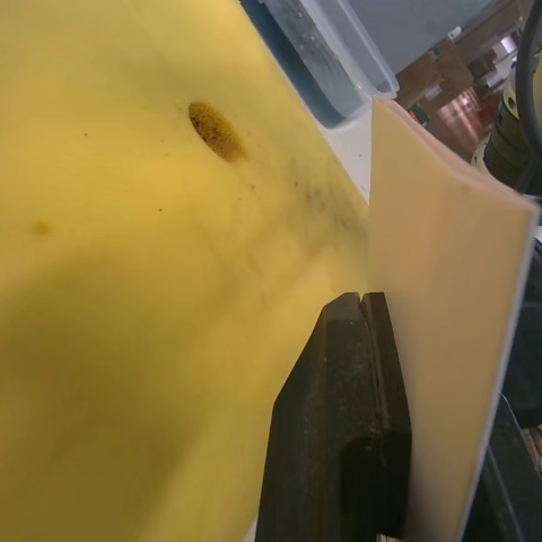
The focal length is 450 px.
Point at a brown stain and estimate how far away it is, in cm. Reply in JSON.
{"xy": [216, 130], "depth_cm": 25.0}
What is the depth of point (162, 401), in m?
0.151
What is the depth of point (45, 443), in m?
0.119
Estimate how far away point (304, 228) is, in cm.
28.0
